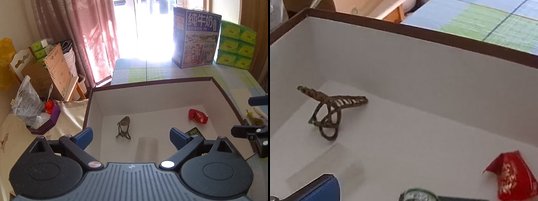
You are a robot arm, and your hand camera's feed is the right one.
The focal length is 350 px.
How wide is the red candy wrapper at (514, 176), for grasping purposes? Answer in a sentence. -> From the image, the width of the red candy wrapper at (514, 176) is estimated at 34 mm.
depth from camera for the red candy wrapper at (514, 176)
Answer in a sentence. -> The distance between the camera and the red candy wrapper at (514, 176) comes out to 308 mm.
